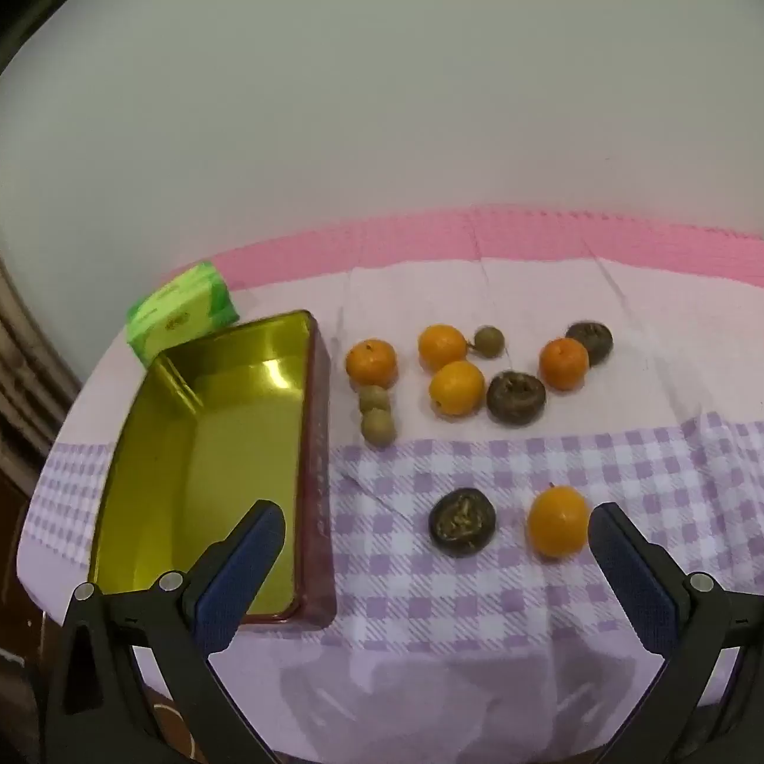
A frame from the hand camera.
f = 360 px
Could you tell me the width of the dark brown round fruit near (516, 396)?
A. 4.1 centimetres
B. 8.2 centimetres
A
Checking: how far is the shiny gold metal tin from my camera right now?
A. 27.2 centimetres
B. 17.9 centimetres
A
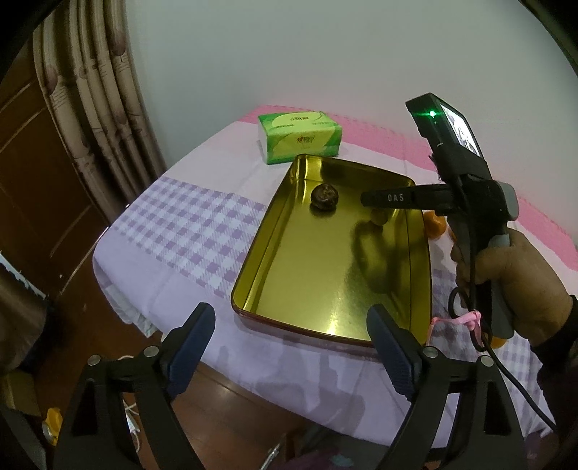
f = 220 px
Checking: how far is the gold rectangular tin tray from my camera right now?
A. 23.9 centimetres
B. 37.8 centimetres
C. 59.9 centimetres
A
